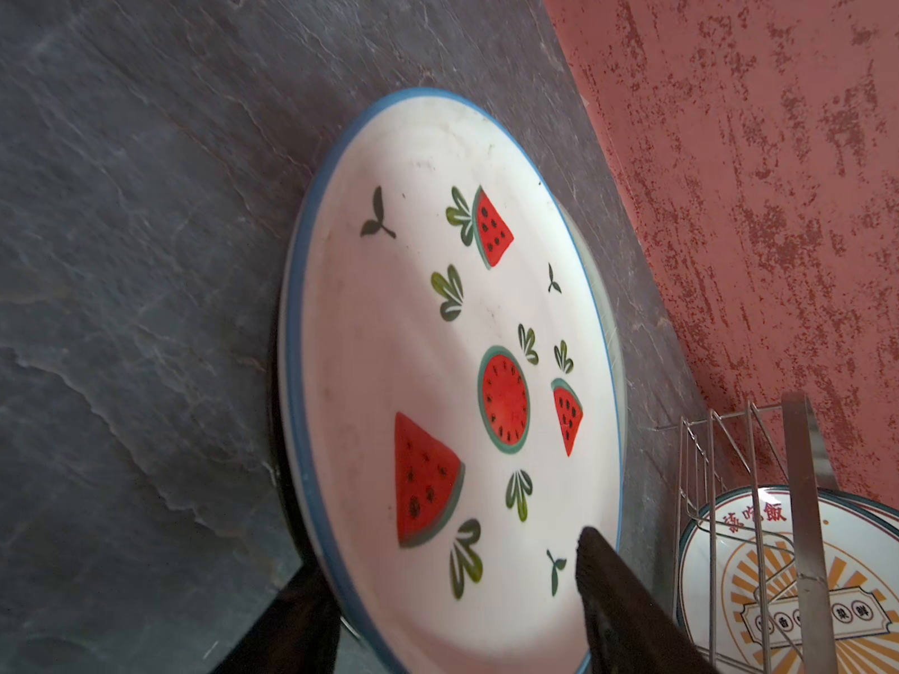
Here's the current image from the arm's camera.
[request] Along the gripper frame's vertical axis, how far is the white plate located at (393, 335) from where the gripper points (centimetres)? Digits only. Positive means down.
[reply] -2.9
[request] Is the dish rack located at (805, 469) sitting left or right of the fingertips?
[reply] right
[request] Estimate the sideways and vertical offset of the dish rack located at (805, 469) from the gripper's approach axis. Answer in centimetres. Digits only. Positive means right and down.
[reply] (23.0, 9.9)
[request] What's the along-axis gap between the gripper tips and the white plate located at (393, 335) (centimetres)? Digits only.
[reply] 5.5
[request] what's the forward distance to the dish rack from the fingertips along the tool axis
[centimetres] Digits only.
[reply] 12.2
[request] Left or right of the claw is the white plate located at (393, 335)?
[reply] left
